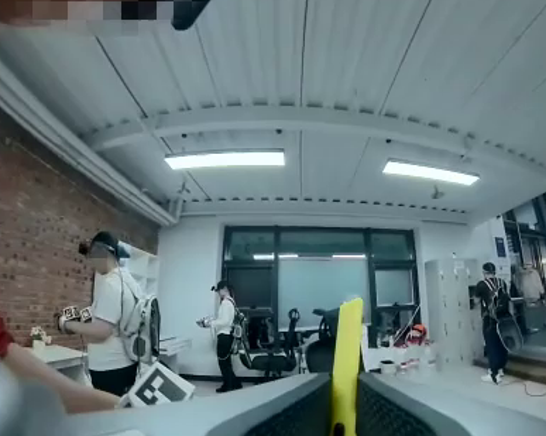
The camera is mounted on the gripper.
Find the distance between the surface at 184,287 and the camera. 11 ft
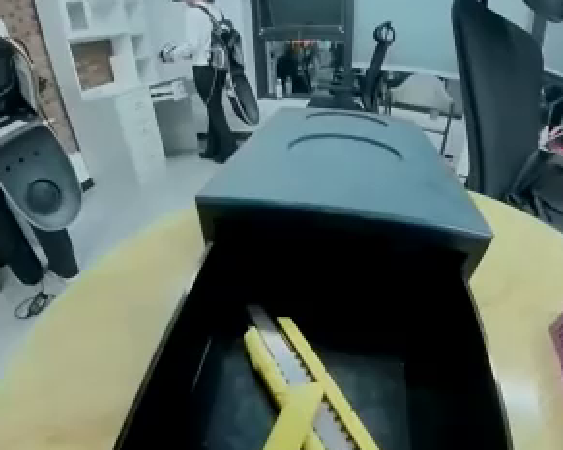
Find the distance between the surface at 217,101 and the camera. 8 ft
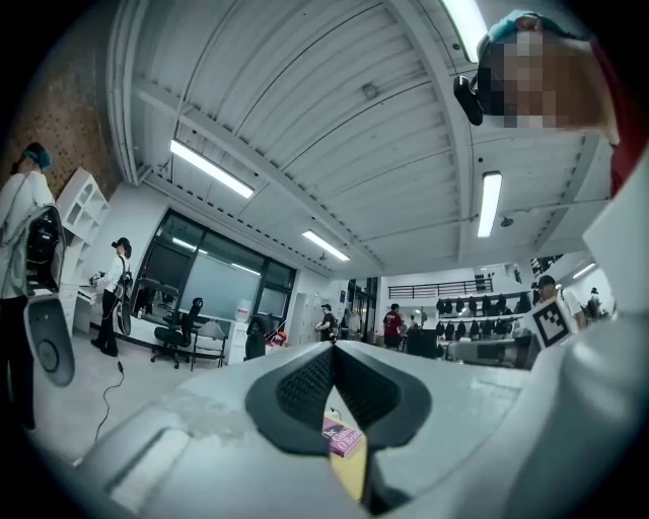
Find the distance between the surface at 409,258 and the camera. 11 ft
